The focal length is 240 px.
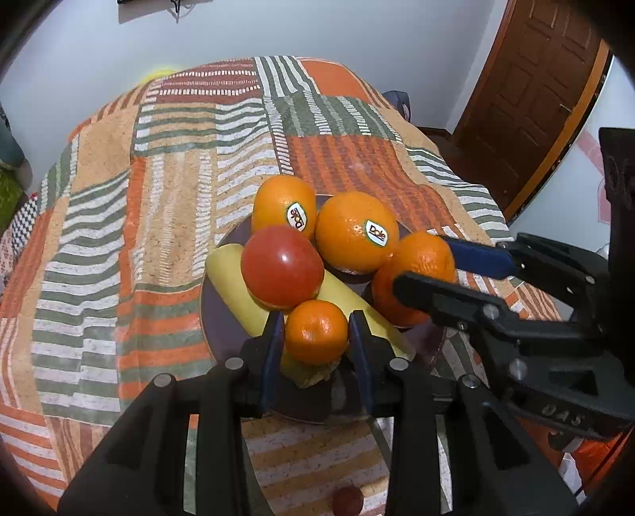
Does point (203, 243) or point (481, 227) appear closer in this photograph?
point (203, 243)

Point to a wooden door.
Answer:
(528, 87)

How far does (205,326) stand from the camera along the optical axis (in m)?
0.15

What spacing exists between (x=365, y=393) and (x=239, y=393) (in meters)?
0.04

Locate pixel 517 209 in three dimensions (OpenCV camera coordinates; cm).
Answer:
(99.9, -23.2, 90.9)

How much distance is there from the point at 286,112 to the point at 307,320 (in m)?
0.31

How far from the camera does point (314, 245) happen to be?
186mm

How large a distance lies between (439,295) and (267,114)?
326 mm

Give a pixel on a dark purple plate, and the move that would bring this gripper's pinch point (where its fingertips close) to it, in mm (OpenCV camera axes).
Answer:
(224,323), offset (-67, 13, 30)

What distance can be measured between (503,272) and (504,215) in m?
1.26

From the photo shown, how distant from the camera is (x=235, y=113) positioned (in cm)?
30.4

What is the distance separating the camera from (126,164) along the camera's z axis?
0.739 feet

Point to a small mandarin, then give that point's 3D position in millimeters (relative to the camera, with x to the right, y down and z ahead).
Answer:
(316, 331), at (-1, 37, 114)

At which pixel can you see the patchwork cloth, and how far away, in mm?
[158, 206], 214 mm

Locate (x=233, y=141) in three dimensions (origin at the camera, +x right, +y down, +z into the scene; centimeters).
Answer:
(-11.3, -15.2, 28.6)

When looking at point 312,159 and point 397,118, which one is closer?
point 312,159

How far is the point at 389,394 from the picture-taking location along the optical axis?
0.07 m

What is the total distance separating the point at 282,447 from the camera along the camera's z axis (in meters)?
0.12

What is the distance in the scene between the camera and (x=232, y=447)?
44 mm

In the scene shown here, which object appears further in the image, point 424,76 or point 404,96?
point 424,76

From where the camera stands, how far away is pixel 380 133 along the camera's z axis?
1.116ft

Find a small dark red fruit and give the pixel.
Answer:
(347, 498)
